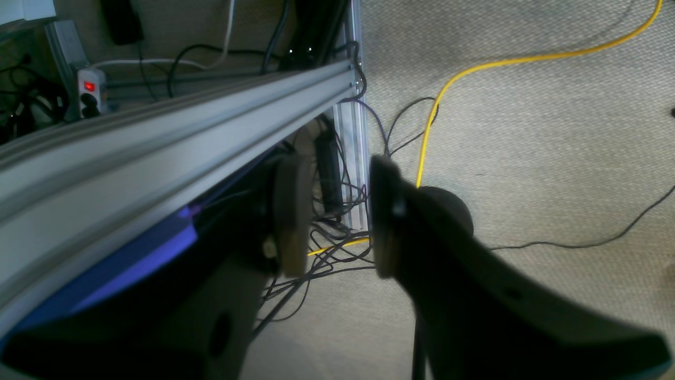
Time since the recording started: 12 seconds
What distance is there between point (200, 21) and the aluminium rail at (158, 138) in centimeters? Answer in JSON.
Answer: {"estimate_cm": 69.4}
Report the depth value at the aluminium rail at (158, 138). (Unit: centimeters) Answer in JSON.
Answer: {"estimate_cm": 21.0}
Tell me how far into the scene point (231, 45) sits, measured from the camera. (Unit: centimeters) Answer in JSON.
Answer: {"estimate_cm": 74.2}
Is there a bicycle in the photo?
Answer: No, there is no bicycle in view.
Point (200, 21) is how far from the camera in centimeters? Answer in JSON.
Answer: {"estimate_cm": 73.6}
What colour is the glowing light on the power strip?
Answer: Red
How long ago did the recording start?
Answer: 12 seconds
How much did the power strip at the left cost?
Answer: The photo can't show what the power strip cost.
